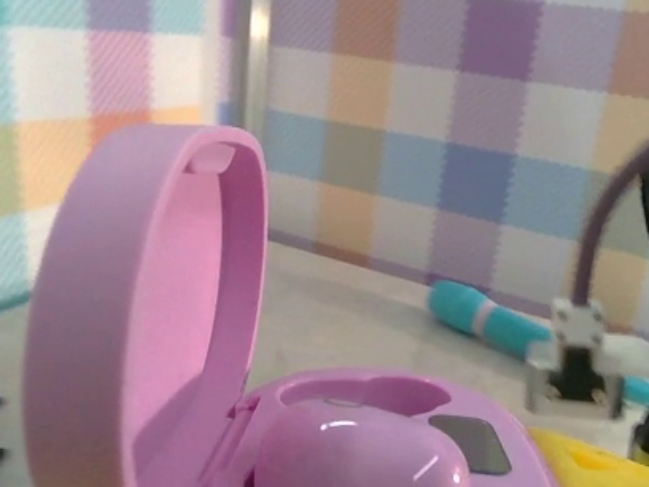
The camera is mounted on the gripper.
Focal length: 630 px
Of the surface at (322, 27) and the surface at (641, 217), the lower depth value goes to the surface at (641, 217).
In camera coordinates, the surface at (457, 96) has a depth of 76.0 centimetres.
The distance between the lens and the surface at (349, 285) is 73.5 centimetres.
Looking through the camera, the surface at (449, 3) is about 73.8 centimetres away.
